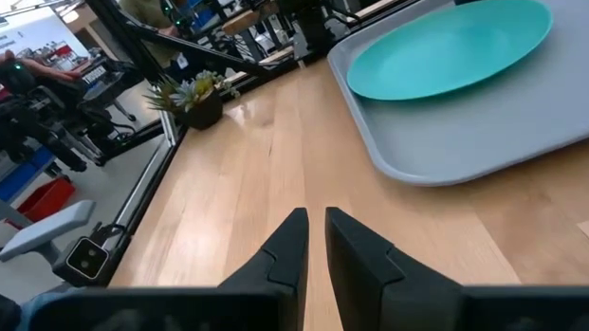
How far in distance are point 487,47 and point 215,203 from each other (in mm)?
410

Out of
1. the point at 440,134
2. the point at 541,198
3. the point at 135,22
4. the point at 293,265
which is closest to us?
the point at 293,265

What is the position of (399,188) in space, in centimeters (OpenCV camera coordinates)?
(9.9, 2.1, 28.8)

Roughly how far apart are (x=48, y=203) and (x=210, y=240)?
380.6cm

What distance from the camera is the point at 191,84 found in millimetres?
629

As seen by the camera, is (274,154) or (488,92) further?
(274,154)

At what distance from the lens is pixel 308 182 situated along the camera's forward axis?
359mm

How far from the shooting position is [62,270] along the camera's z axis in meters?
0.370

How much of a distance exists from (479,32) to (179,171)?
526 millimetres

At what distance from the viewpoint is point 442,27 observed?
18.53 inches

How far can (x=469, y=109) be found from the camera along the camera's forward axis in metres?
0.321

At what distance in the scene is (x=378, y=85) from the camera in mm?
438

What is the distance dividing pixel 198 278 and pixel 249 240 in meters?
0.066

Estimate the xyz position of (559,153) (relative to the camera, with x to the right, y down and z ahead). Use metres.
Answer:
(0.207, -0.010, 0.240)

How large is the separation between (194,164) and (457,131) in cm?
42.3

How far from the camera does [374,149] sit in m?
0.313

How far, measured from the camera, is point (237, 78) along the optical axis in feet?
2.343

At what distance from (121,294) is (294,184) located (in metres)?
0.338

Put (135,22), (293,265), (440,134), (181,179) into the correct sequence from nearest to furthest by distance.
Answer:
1. (293,265)
2. (440,134)
3. (181,179)
4. (135,22)

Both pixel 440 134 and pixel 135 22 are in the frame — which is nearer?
pixel 440 134

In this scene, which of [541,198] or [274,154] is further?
[274,154]

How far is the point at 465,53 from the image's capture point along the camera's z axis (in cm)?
40.6

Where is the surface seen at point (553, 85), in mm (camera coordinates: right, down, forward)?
(246, -76, 292)
